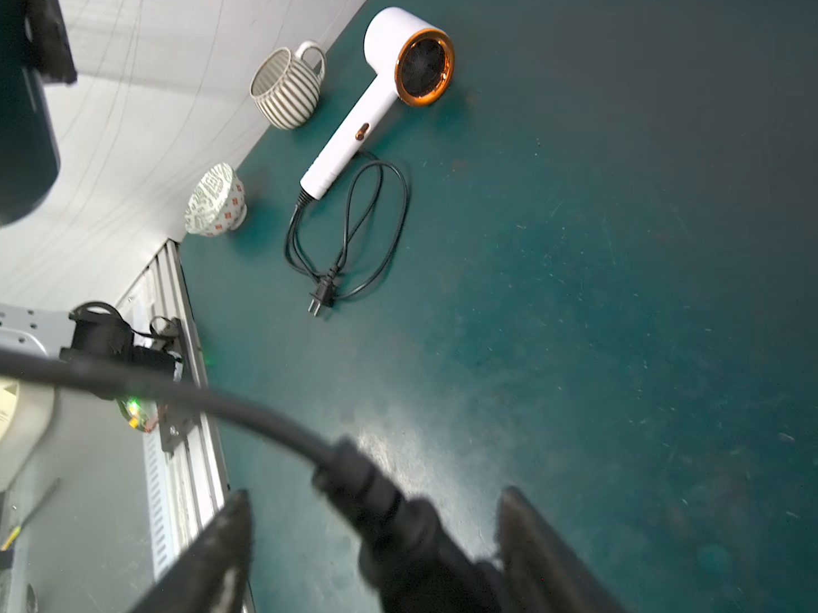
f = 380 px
A gripper closing on the mug near (x=283, y=90) needs an opening of about 110 mm.
By my estimate, the mug near (x=283, y=90) is 576 mm from the camera.
Straight-line distance, the white hair dryer near (x=407, y=48) to the mug near (x=283, y=90): 233 mm.
